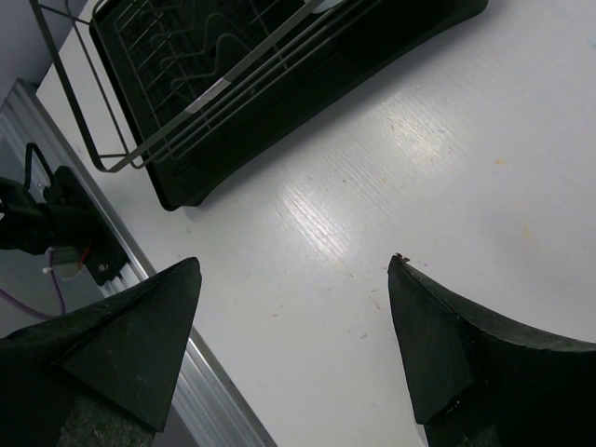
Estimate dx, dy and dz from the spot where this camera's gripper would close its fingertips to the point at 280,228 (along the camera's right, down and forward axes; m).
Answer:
(-0.024, -0.010, 0.288)

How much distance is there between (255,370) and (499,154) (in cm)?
36.6

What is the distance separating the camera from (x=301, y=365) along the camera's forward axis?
0.429m

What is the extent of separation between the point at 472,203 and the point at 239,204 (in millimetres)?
266

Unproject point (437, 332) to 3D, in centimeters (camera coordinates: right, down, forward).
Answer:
(3.3, 2.8, 9.1)

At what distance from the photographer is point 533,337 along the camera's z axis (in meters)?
0.071

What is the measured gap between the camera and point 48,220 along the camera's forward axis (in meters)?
0.488

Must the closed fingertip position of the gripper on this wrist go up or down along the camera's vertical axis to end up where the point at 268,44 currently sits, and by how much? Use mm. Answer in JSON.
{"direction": "up", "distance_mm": 155}

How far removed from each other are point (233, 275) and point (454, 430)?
15.89 inches

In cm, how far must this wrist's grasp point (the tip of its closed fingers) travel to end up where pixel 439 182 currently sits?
26.4

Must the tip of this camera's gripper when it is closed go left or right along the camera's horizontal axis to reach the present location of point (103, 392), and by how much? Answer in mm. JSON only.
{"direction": "left", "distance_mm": 39}

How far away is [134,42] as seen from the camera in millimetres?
458

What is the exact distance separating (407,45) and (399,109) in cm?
6.2

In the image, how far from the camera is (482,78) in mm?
348

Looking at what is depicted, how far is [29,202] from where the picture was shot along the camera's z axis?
0.460m

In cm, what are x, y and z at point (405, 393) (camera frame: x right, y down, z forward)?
(10.5, 18.0, 38.1)

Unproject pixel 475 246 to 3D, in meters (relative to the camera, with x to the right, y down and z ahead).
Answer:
(0.165, 0.024, 0.353)

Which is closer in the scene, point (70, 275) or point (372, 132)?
point (372, 132)

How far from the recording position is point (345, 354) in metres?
0.407

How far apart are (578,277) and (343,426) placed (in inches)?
11.16

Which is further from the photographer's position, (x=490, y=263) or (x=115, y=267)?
(x=115, y=267)

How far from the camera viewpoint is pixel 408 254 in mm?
379

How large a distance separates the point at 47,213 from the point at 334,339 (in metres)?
0.419

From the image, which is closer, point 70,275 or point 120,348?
point 120,348

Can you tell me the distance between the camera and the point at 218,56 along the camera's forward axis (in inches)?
16.82

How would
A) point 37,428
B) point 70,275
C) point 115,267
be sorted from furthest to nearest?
point 70,275 > point 115,267 > point 37,428

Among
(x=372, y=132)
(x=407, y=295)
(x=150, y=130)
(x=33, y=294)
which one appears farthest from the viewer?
(x=33, y=294)
